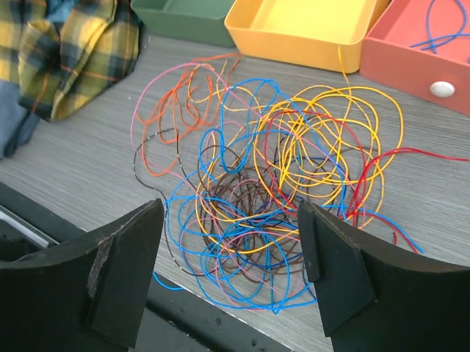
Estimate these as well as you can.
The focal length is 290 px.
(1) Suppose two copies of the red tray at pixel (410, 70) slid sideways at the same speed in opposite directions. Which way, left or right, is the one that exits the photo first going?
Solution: right
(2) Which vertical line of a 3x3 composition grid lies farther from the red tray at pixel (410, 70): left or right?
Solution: left
